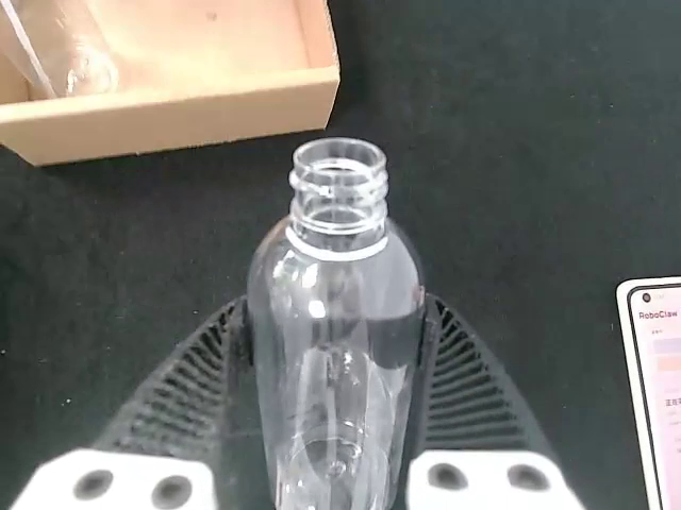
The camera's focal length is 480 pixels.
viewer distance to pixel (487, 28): 11 in.
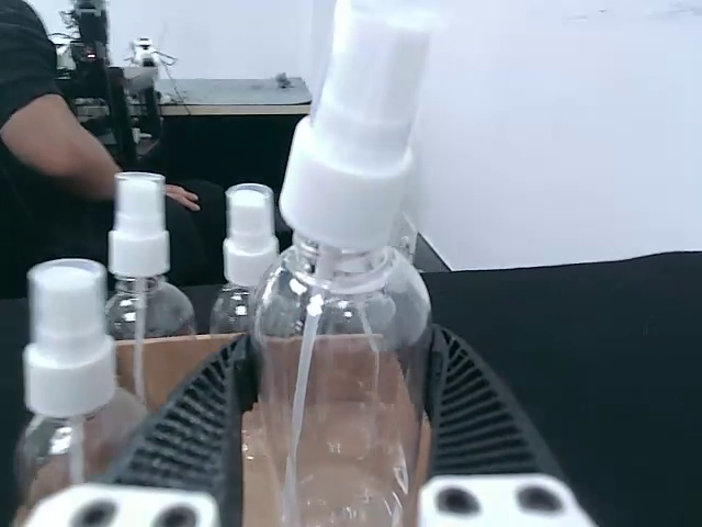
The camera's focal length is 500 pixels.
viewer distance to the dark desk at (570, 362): 13 in.
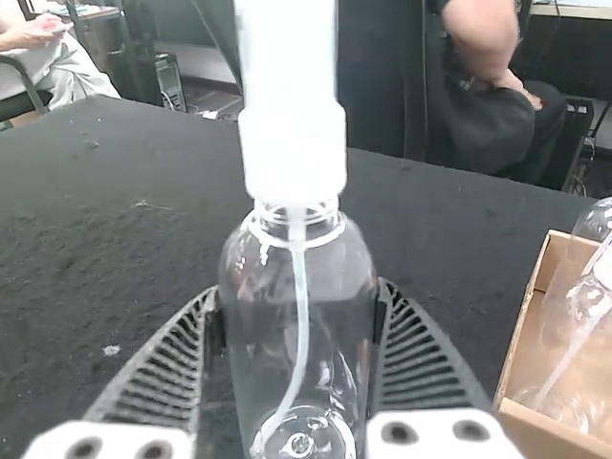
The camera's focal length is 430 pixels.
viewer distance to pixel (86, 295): 14 in.
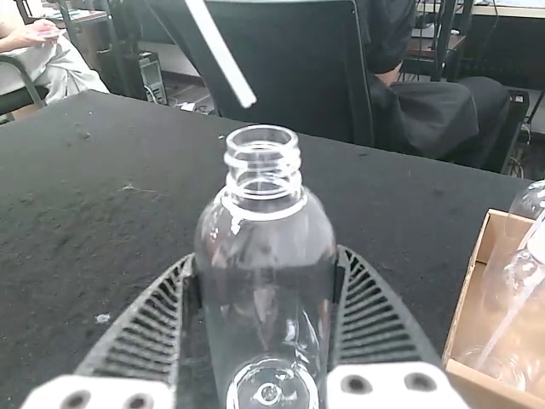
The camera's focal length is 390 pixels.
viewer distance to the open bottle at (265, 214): 4 in.
